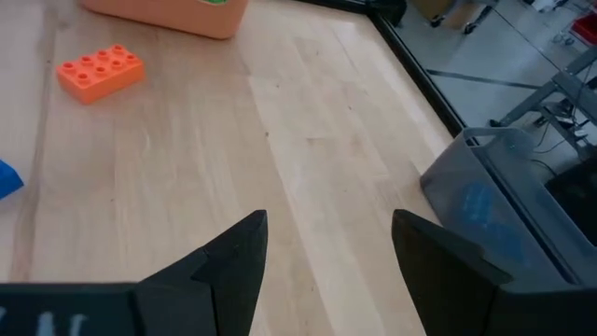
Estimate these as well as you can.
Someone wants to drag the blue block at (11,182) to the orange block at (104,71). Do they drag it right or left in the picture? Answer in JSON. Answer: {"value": "right"}
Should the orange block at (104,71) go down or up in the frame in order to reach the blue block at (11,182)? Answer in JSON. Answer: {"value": "down"}
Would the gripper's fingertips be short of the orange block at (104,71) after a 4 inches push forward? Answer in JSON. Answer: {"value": true}
